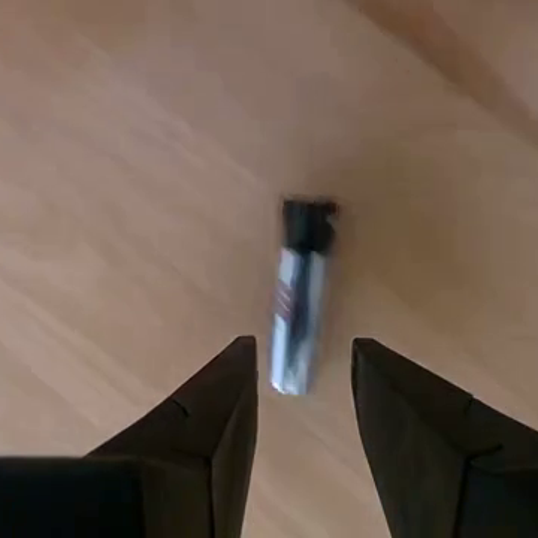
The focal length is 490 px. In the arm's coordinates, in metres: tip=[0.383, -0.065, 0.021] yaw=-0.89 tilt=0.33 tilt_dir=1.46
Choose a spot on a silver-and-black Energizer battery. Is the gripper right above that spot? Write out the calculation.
Silver-and-black Energizer battery: pixel (307, 214)
Going straight down, the gripper lands at: (327, 333)
Error right in the image ≈ -0.005 m
Error up in the image ≈ 0.032 m
Image right, in the arm's axes = (cos(yaw), sin(yaw)) = (cos(-0.89), sin(-0.89)) = (0.629, -0.777)
Image up, in the arm's axes = (-sin(yaw), cos(yaw)) = (0.777, 0.629)
Move = error right · image right + error up · image up = -0.005 · (0.629, -0.777) + 0.032 · (0.777, 0.629) = (0.022, 0.024) m
Target = tip + move = (0.383, -0.065) + (0.022, 0.024) = (0.405, -0.041) m
Distance to move = √(0.022² + 0.024²) = 0.033 m
Lined up (within 0.02 m)? 0.033 ≥ 0.02, so no
